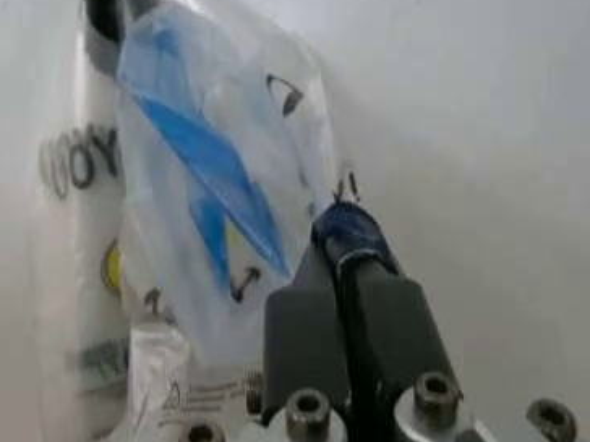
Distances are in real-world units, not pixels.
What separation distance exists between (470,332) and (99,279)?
34.1 centimetres

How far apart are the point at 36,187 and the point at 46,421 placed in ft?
0.567

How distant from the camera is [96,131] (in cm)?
45.2

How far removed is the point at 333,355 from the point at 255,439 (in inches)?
1.12

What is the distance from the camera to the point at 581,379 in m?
0.483

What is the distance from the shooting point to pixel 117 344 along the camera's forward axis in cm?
47.4

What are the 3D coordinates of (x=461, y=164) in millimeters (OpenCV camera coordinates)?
(142, -36, 460)

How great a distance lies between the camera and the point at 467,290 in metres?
0.480

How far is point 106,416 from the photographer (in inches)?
19.04

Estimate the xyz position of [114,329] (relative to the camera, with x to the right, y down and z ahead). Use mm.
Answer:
(-166, 75, 472)

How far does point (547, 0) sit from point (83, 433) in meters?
0.492

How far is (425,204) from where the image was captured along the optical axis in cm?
47.0

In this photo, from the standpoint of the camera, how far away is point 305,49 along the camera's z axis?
1.489 ft

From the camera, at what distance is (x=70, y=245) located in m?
0.467

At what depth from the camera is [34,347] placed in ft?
1.813

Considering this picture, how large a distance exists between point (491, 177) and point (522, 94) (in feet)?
0.181

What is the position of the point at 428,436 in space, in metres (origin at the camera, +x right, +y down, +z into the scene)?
(0.022, 0.027, 0.087)

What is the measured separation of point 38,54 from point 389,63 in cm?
32.1
